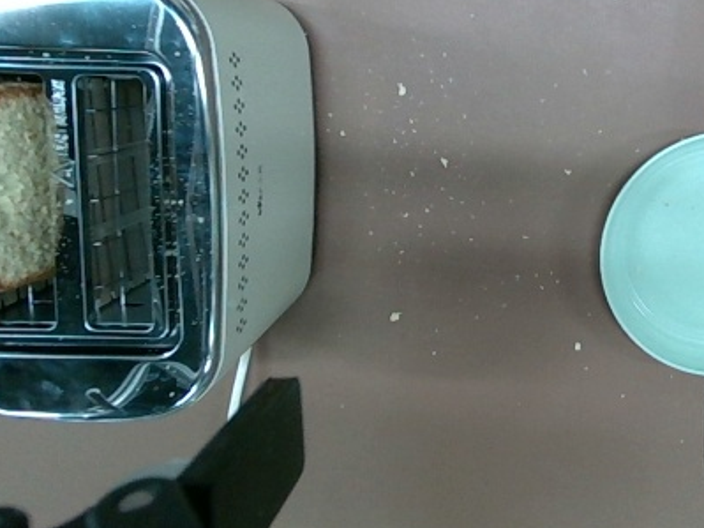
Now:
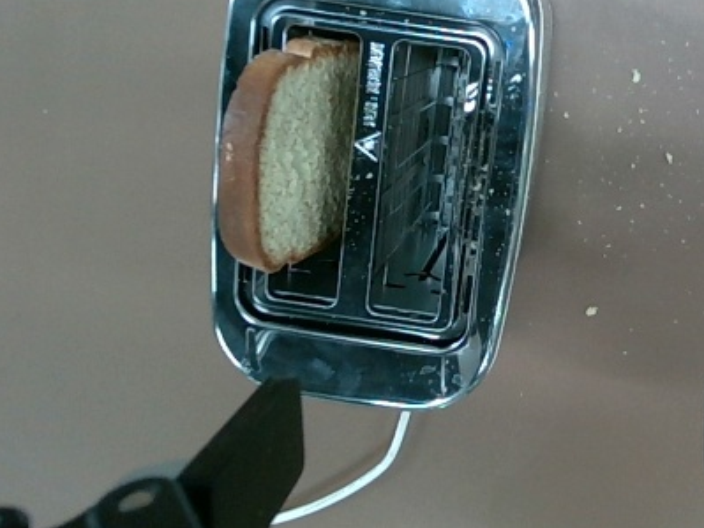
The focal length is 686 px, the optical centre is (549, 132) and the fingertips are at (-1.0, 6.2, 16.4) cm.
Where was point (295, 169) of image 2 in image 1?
out of view
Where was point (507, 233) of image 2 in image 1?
[203, 240]
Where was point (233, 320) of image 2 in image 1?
out of view
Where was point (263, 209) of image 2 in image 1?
out of view
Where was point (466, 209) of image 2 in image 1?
[165, 222]
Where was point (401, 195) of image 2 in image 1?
[122, 218]
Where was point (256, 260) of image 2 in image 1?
out of view
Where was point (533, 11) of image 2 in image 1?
[199, 37]
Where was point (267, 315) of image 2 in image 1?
out of view
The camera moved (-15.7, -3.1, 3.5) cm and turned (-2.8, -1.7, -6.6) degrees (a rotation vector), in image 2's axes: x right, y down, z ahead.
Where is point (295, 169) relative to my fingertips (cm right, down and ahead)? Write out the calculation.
In image 1: out of view, so can't triangulate
Depth by eye ≈ 31.3 cm
Right of the camera = (x - centre x) · depth / focal length = (295 - 549) · 31.3 / 686 = -11.6 cm
Down from the camera = (y - centre y) · depth / focal length = (169 - 132) · 31.3 / 686 = 1.7 cm
Offset = (right, down, depth) - fingertips = (-11.6, 1.7, 31.3) - (-1.0, 6.2, 16.4) = (-10.6, -4.5, 14.9) cm
If I closed now, would that point be between the fingertips? no
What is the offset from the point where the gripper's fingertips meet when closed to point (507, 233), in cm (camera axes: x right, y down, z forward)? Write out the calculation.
In image 1: (203, 240)
Lens distortion: small
Corrected for the turn = (203, 240) rotated by (2.8, 1.7, 6.6) degrees = (222, 166)
Parallax in x = 222 - 507 = -285 px
Pixels from centre = 222 - 549 = -327 px
Depth = (focal length · move right - pixels from centre · move ahead) / parallax = (686 · (-15.7) - (-327) · 3.5) / (-285) = (-10770.2 - (-1144.5)) / (-285) = -9625.7 / (-285) = 33.8 cm
Right of the camera = (x - centre x) · depth / focal length = (507 - 549) · 33.8 / 686 = -2.1 cm
Down from the camera = (y - centre y) · depth / focal length = (233 - 132) · 33.8 / 686 = 5.0 cm
Offset = (right, down, depth) - fingertips = (-2.1, 5.0, 33.8) - (-1.0, 6.2, 16.4) = (-1.1, -1.2, 17.4) cm
If I closed now, would that point be between the fingertips? no
